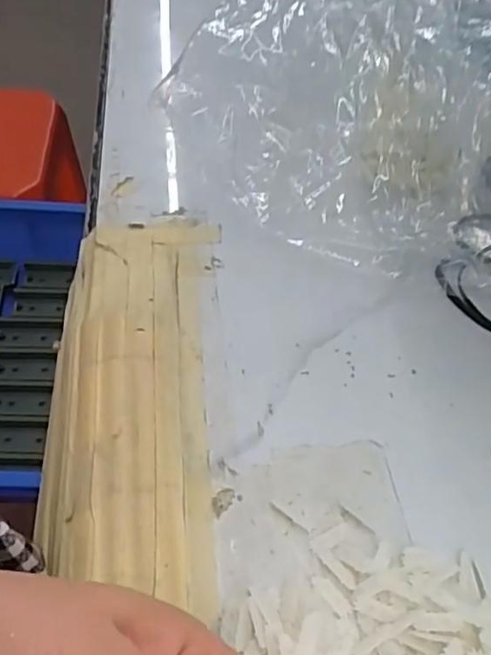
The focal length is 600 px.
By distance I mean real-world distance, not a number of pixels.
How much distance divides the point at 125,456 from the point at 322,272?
162 mm

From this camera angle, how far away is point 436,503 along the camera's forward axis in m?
0.271

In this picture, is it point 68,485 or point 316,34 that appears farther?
point 316,34

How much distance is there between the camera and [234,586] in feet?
0.775

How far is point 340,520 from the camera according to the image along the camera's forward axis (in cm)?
26.0

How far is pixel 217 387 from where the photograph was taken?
0.304 metres

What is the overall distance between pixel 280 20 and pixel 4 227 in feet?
1.657

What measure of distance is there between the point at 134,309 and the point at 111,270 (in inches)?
1.48

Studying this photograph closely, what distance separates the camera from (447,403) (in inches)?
12.18

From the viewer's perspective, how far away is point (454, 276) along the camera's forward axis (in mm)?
350

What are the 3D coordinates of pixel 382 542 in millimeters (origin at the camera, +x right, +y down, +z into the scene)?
(60, 93, 252)

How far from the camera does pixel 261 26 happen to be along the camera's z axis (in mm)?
325

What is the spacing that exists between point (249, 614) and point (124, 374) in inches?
5.10

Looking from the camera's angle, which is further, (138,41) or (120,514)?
(138,41)

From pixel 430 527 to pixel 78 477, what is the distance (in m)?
0.159

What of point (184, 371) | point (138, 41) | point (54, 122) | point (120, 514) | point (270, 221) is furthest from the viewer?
point (54, 122)

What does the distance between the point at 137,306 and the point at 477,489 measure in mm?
194

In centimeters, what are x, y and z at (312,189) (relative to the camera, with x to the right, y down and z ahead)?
(4.2, -8.5, 39.9)

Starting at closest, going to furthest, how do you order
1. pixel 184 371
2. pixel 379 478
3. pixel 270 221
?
pixel 379 478, pixel 184 371, pixel 270 221

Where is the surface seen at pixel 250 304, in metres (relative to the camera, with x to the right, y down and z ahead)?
(0.003, -0.012, 0.344)

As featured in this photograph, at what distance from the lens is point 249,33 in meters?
0.319

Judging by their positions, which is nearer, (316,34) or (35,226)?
(316,34)

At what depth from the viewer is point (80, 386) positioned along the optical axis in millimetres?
294
